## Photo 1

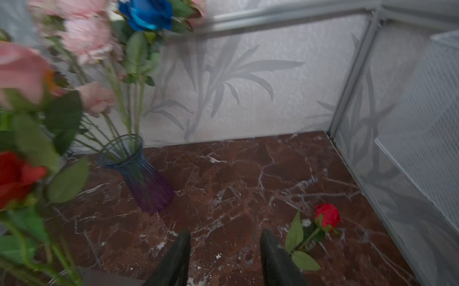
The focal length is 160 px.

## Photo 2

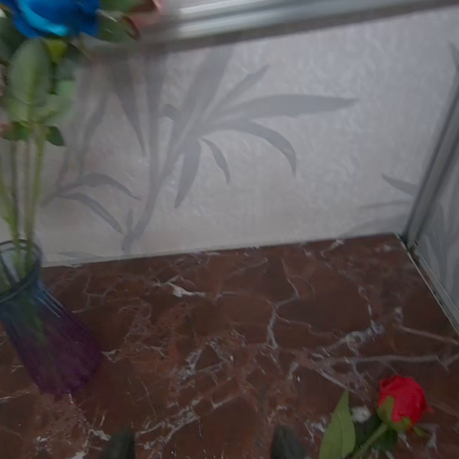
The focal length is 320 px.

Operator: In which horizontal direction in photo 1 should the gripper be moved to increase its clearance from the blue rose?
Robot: right
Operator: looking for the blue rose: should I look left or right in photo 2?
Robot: left
